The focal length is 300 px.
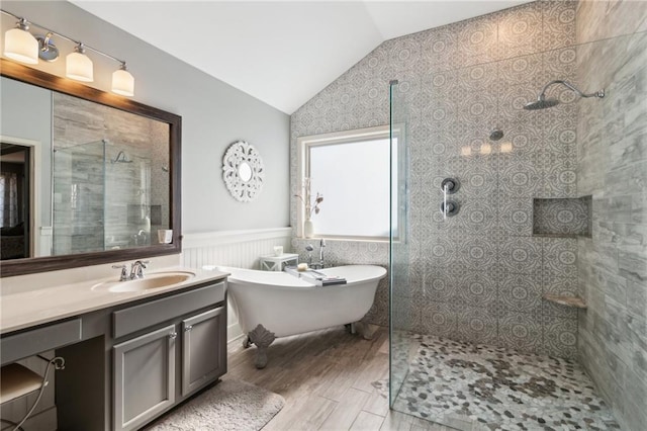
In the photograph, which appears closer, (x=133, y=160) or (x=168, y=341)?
(x=168, y=341)

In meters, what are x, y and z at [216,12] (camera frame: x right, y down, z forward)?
(-0.76, -1.45, 2.13)

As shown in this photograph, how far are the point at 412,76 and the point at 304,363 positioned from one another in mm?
2908

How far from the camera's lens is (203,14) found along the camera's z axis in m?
2.10

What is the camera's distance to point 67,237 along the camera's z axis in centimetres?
174

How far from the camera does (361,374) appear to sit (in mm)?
2264

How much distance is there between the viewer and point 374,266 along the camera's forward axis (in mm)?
3146

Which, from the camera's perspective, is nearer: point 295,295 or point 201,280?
point 201,280

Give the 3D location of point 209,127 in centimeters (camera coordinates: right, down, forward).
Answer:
(-101, -77, 264)

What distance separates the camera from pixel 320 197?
3.60 metres

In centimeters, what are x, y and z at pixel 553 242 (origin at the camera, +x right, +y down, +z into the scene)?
(187, 22, 242)

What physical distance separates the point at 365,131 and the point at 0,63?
2.73 m

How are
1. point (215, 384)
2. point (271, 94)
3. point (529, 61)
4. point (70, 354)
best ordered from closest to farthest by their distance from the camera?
point (70, 354) < point (215, 384) < point (529, 61) < point (271, 94)

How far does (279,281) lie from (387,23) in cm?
265

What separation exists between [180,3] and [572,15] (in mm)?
3047

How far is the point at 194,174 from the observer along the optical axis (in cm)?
251

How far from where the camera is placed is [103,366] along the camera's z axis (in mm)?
1455

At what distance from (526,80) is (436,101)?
702 mm

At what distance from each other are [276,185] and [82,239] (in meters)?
1.98

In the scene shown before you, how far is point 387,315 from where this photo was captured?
10.3 feet

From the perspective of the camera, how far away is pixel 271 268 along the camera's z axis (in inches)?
126

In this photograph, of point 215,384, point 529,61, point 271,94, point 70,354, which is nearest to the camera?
point 70,354

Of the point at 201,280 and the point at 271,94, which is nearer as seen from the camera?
the point at 201,280
